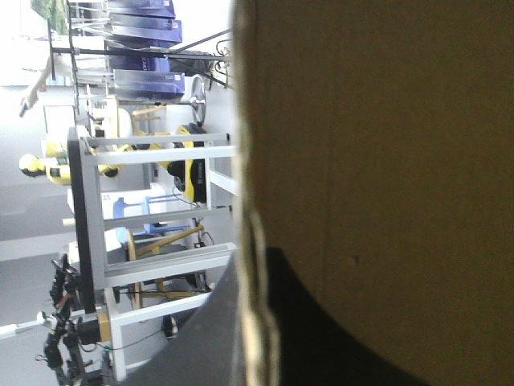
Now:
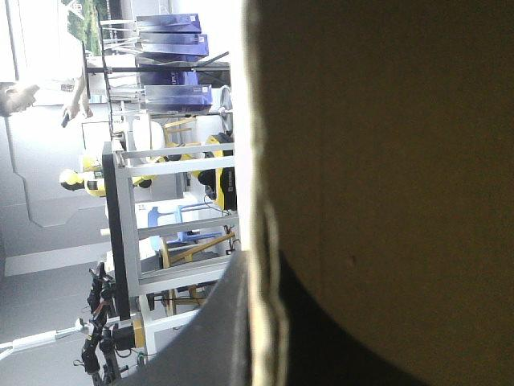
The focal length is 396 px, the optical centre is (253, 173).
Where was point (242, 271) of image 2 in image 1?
moved
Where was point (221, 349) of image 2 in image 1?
on the gripper
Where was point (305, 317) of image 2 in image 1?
on the gripper
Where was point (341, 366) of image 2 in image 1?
on the gripper
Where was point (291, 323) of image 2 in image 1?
on the gripper
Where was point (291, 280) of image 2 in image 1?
on the gripper
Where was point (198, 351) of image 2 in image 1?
on the gripper
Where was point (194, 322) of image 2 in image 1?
on the gripper
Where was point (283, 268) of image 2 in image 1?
on the gripper
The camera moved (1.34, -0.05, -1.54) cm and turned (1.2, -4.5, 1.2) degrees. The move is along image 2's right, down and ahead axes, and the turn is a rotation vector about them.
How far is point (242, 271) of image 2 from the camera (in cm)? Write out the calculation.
Match in image 1: it moved, so can't triangulate
Depth by eye ~ 9.9 cm
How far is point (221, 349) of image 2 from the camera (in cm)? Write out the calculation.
Match in image 1: it moves with the camera, so can't triangulate
Depth by eye ~ 6.9 cm
